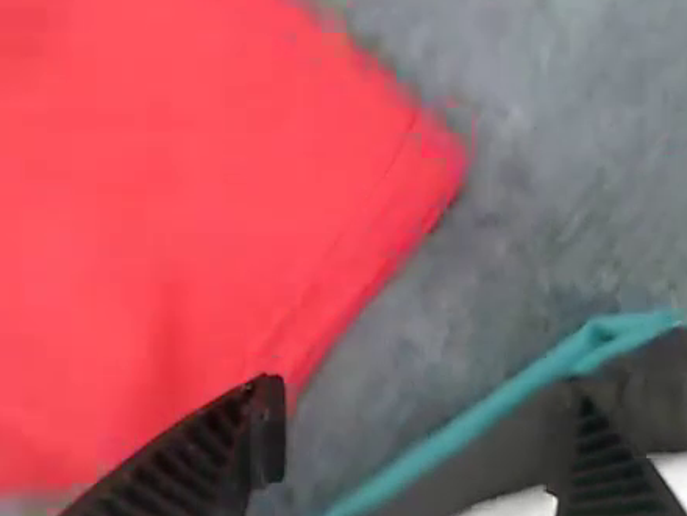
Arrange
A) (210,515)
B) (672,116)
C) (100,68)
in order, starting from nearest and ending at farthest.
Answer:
(210,515) → (100,68) → (672,116)

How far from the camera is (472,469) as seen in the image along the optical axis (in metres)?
0.212

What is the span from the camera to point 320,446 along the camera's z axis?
233 mm

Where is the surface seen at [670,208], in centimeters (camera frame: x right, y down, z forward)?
(10.4, -1.6, 22.8)

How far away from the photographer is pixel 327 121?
0.204 m

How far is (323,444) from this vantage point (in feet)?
0.763

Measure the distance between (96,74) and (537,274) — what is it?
0.145m

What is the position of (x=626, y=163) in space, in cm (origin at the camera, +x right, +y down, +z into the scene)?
(8.8, -2.9, 22.1)

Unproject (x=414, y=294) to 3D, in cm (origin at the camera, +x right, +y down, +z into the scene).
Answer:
(2.3, 1.2, 22.3)

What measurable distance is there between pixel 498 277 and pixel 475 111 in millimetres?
53

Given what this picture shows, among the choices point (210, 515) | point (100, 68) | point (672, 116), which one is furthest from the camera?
point (672, 116)

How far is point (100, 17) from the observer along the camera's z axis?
0.616ft

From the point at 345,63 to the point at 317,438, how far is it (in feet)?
0.391

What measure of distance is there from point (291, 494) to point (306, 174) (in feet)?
0.357

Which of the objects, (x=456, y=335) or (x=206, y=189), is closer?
(x=206, y=189)

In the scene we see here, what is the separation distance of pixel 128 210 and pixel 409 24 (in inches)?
3.76

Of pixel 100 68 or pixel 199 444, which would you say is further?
pixel 100 68

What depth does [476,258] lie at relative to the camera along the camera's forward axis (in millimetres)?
223

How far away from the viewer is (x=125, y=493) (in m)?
0.096

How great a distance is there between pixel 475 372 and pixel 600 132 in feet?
0.280

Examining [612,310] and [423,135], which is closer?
[423,135]

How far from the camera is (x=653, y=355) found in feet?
0.679

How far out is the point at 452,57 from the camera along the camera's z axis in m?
0.204
